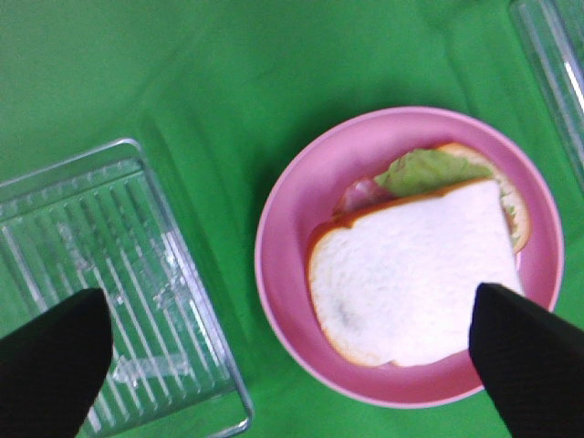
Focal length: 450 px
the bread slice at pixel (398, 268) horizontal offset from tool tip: 7.1cm right
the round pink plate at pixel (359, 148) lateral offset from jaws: 5.2cm right
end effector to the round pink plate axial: 20.8cm
